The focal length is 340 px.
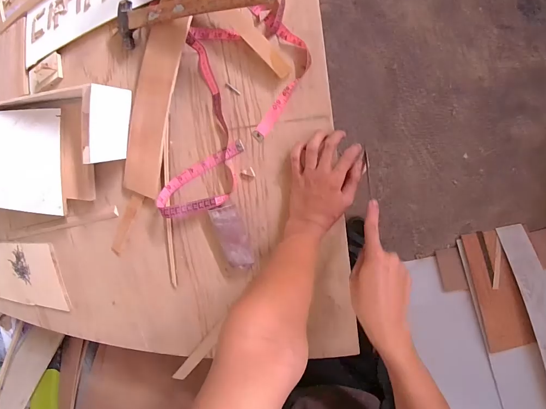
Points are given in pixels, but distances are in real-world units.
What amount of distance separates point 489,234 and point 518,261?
18.3cm

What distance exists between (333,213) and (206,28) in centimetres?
36.7

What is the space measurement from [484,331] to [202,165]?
103.2 centimetres

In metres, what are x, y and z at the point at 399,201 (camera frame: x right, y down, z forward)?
(0.485, -0.005, 1.224)

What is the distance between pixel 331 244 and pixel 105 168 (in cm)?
43.8

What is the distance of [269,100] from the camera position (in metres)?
0.509

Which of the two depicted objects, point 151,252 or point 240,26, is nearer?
point 240,26

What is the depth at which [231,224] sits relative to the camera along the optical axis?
529 mm

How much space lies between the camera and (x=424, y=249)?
123.0 cm

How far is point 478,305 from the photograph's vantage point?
0.997m

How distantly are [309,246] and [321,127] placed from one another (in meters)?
0.180

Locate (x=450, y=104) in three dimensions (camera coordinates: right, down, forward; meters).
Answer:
(0.680, -0.381, 1.120)

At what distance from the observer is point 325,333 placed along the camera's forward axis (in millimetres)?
579

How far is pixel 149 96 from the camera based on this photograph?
1.693ft

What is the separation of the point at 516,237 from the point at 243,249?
1.151m

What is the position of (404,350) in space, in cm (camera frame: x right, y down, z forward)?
(15.3, 18.6, 36.4)

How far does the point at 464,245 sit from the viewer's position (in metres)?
1.168

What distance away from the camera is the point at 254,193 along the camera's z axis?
542 millimetres

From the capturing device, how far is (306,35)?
478 millimetres
